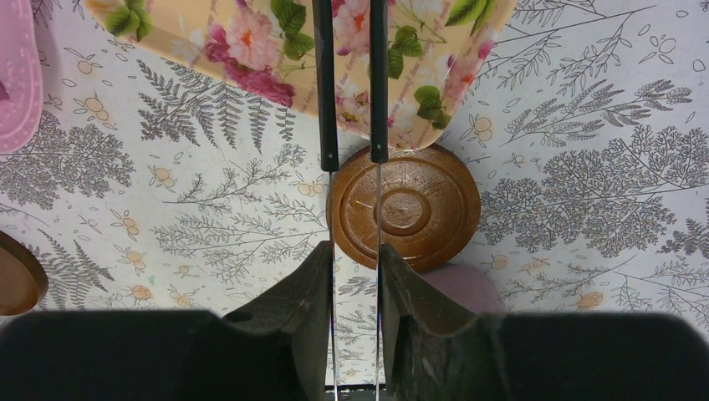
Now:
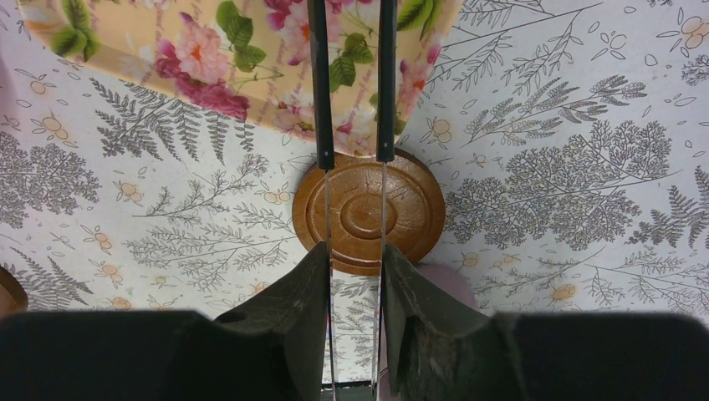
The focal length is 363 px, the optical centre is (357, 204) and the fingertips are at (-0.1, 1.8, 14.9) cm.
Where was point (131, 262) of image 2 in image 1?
[156, 250]
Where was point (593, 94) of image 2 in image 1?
[637, 98]
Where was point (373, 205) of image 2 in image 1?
[408, 201]
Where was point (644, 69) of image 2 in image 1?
[691, 75]
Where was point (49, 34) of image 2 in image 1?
[105, 13]
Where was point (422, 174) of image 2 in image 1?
[460, 171]
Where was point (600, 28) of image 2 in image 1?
[651, 31]
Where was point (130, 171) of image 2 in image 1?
[165, 156]
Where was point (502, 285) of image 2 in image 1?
[529, 290]
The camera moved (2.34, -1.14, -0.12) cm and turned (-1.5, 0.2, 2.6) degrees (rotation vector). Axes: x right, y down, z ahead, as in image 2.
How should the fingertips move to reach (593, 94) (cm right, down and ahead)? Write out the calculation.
In image 1: (637, 98)
Lens distortion: small
Without the rotation = (637, 98) rotated by (1.5, -0.2, -2.6) degrees = (632, 75)
Shift in x = 632 - 593 = 39 px
Pixels from centre = 632 - 357 = 275 px
Depth = (focal length × move right - pixels from centre × move ahead) / shift = (363 × 2.34 - 275 × (-0.12)) / 39 = (849.42 - (-33)) / 39 = 882.42 / 39 = 22.6 cm
Right of the camera ≈ 14.9 cm
Down from the camera ≈ -6.9 cm
Offset = (right, down, depth) - fingertips = (14.9, -6.9, 22.6) - (-0.1, 1.8, 14.9) = (15.0, -8.7, 7.7) cm
Between the fingers? no
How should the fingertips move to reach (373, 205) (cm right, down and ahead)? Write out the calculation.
In image 1: (408, 201)
Lens distortion: small
Without the rotation = (408, 201) rotated by (1.5, -0.2, -2.6) degrees = (406, 189)
Shift in x = 406 - 373 = 33 px
Pixels from centre = 406 - 357 = 49 px
Depth = (focal length × move right - pixels from centre × move ahead) / shift = (363 × 2.34 - 49 × (-0.12)) / 33 = (849.42 - (-5.88)) / 33 = 855.3 / 33 = 25.9 cm
Right of the camera = (x - centre x) × depth / focal length = (373 - 357) × 25.9 / 363 = 1.1 cm
Down from the camera = (y - centre y) × depth / focal length = (205 - 204) × 25.9 / 363 = 0.1 cm
Offset = (right, down, depth) - fingertips = (1.1, 0.1, 25.9) - (-0.1, 1.8, 14.9) = (1.2, -1.7, 11.0) cm
Between the fingers? no
